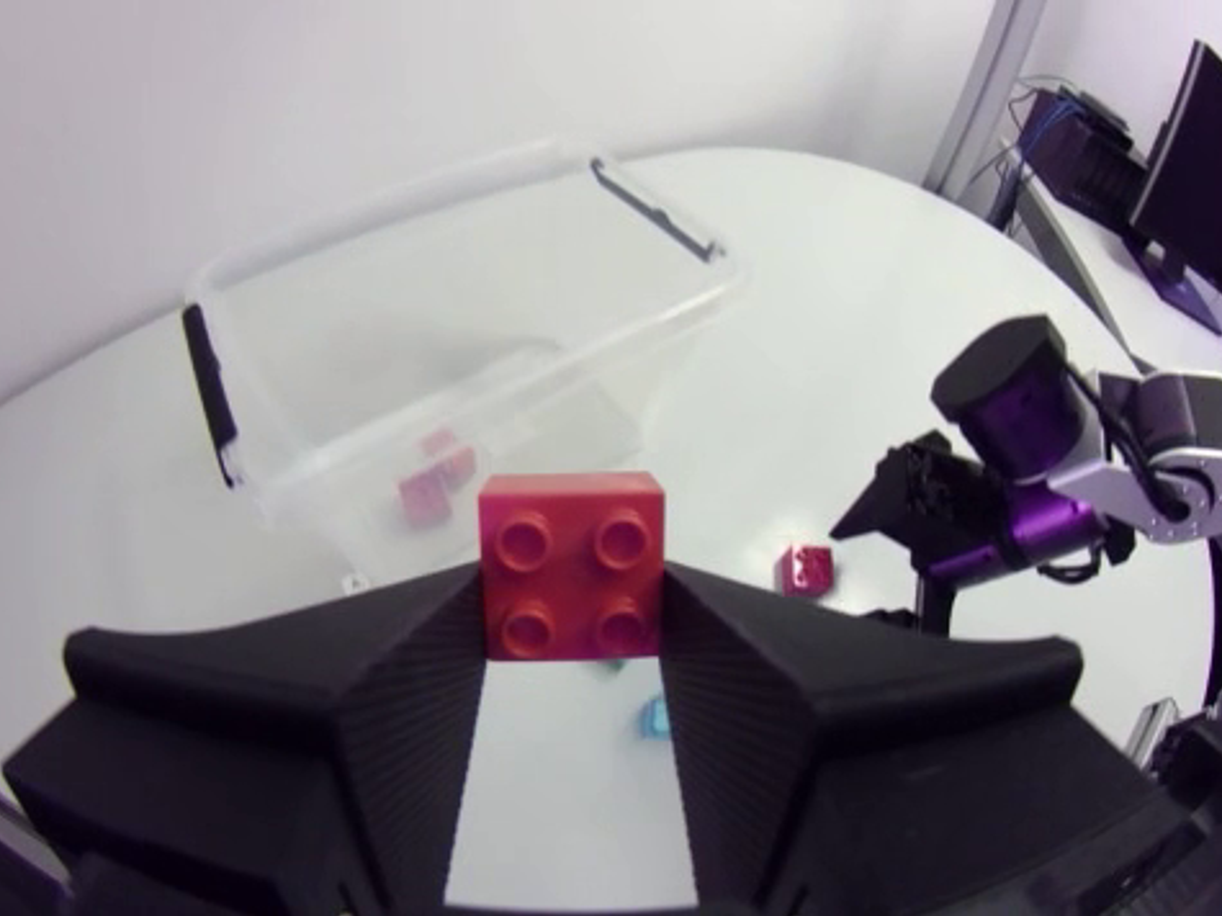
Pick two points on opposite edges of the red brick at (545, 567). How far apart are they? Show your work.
Actual span ~ 3.1 cm
Endpoints: (482, 567), (662, 567)
Apparent span = 662 - 482 = 180 px
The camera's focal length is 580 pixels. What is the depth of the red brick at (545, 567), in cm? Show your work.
Depth = focal length * actual span / apparent span = 580 * 3.1 / 180 = 10.0 cm
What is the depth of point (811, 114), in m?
0.832
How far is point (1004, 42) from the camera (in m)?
0.541
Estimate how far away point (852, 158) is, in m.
0.975
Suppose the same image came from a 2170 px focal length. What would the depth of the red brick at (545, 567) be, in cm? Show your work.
Depth = focal length * actual span / apparent span = 2170 * 3.1 / 180 = 37.4 cm
